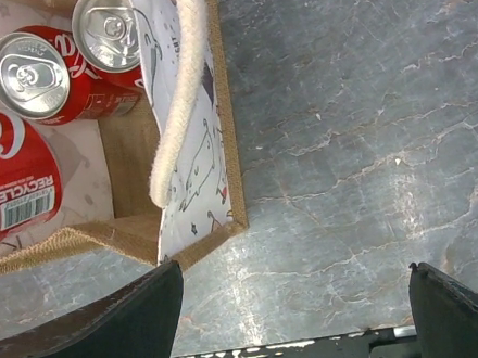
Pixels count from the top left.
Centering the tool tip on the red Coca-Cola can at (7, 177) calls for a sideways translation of 0.156 meters to the left.
